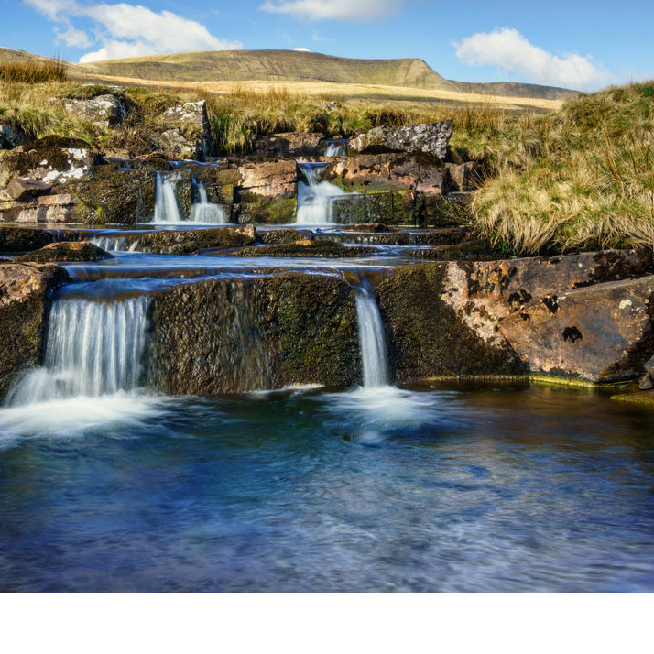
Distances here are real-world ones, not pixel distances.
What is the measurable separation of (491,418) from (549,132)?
914cm

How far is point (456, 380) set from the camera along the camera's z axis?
5.55m

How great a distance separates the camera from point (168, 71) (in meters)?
73.6

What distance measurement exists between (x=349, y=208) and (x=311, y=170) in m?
1.50

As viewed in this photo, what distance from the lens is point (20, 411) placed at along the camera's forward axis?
4.52m

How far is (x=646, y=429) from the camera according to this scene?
173 inches

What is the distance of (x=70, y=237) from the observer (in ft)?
25.9

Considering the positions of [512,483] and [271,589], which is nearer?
[271,589]

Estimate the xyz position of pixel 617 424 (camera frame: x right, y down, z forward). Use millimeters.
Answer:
(1842, 610, 4480)

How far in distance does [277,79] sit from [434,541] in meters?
80.5

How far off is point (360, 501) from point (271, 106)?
1664 centimetres

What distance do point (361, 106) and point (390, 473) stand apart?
18858 mm

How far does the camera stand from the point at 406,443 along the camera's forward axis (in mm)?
4137

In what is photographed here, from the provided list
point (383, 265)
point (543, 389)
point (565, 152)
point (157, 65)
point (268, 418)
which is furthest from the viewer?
point (157, 65)

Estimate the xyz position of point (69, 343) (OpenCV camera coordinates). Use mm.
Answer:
(-1827, 113, 4762)

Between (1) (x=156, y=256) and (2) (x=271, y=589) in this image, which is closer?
(2) (x=271, y=589)

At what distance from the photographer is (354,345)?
5.34m

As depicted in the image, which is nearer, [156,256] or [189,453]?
[189,453]

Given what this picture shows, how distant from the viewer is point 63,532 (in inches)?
115

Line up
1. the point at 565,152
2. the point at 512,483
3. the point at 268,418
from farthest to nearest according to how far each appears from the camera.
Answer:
the point at 565,152 → the point at 268,418 → the point at 512,483

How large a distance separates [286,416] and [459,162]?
36.5 ft

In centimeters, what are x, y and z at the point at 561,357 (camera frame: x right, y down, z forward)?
(184, 23, 548)

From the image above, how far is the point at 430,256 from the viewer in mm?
7297
